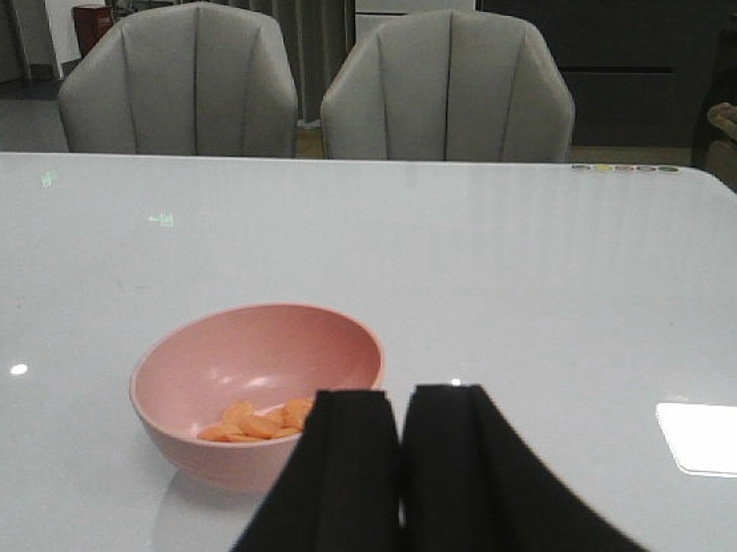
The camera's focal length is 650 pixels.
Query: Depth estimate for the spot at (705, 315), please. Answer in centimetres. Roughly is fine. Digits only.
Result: 52
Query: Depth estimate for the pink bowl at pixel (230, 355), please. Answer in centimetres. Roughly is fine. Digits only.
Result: 41
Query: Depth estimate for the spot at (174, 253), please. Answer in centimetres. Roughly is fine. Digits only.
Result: 63
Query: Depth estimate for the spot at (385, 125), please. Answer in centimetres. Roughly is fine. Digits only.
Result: 128
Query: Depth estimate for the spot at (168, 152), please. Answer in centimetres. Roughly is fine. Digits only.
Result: 140
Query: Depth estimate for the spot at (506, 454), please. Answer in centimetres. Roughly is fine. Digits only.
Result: 9
